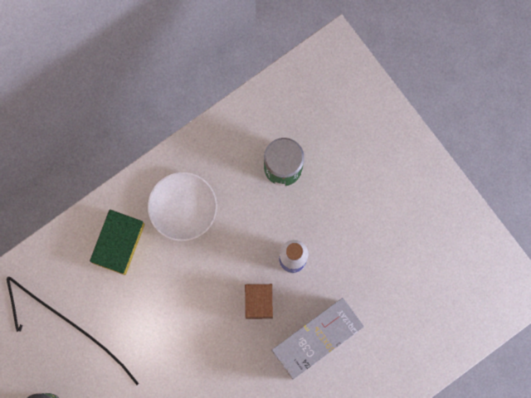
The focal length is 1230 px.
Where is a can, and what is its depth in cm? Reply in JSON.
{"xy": [283, 162], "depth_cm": 223.5}
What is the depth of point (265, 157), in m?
2.238
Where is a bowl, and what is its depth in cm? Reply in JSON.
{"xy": [182, 206], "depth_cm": 233.0}
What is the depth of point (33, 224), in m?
3.239
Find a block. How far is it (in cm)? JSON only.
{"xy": [259, 301], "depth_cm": 223.7}
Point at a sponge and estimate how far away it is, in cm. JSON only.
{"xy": [117, 242], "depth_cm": 228.4}
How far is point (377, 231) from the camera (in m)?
2.327
